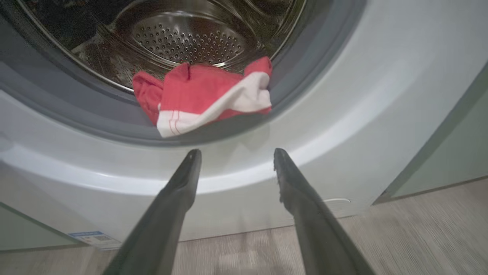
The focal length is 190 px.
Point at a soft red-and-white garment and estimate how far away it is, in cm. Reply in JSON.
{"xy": [214, 96], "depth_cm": 17.5}
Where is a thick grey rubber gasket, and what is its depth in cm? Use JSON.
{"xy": [68, 114], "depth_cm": 17.6}
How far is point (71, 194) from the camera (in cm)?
23.8
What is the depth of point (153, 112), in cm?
19.6
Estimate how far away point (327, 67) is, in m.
0.171
